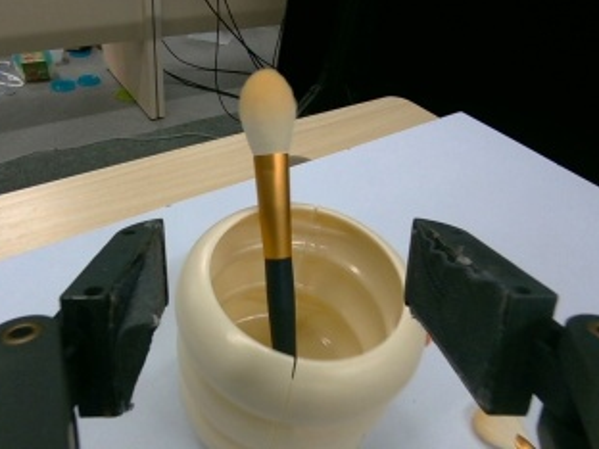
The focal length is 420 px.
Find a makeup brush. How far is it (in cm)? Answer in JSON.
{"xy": [267, 108], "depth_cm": 17.7}
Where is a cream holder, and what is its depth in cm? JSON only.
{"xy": [260, 407], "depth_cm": 14.9}
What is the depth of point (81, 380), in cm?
7.4
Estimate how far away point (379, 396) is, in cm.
14.6
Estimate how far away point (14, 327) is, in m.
0.071
